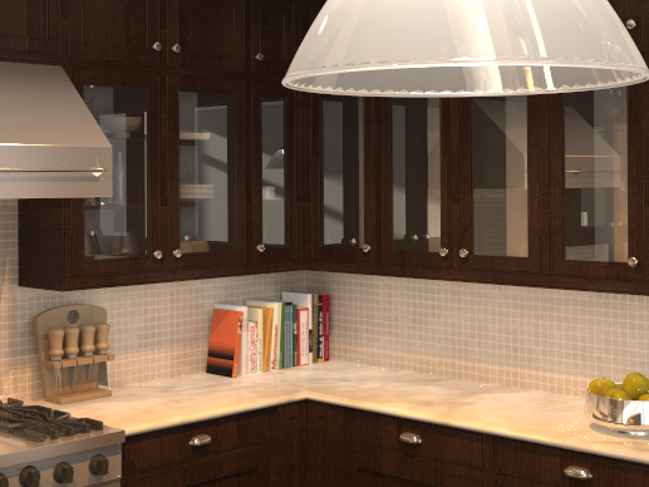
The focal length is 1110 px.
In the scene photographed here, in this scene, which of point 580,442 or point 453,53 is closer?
point 453,53

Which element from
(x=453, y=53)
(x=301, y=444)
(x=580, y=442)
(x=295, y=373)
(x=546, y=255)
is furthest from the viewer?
(x=295, y=373)

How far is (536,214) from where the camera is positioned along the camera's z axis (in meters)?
3.93

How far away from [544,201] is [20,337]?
77.2 inches

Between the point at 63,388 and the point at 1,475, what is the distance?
87cm

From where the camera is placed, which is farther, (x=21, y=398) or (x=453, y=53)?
(x=21, y=398)

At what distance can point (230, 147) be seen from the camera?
14.5ft

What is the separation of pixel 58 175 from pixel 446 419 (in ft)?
5.06

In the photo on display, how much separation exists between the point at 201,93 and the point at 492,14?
11.6 ft

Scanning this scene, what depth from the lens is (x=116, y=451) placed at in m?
3.62

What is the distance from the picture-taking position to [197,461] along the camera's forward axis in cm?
394

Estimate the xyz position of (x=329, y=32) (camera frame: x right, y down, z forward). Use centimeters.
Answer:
(0, -17, 89)

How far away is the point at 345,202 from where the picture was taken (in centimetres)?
456

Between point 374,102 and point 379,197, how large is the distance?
1.26 ft

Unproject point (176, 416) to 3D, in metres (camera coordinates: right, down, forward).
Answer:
(-0.51, 0.60, 3.87)

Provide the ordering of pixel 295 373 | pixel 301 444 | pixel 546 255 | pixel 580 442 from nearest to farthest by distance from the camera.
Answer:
pixel 580 442, pixel 546 255, pixel 301 444, pixel 295 373

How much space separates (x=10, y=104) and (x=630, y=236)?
206 centimetres

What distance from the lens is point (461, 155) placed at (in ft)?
13.6

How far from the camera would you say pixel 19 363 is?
13.4 feet

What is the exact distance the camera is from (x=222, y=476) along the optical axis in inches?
159

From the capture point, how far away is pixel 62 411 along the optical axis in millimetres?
3954

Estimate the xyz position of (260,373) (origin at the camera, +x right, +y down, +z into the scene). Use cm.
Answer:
(-27, 54, 471)

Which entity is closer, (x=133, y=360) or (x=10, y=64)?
(x=10, y=64)
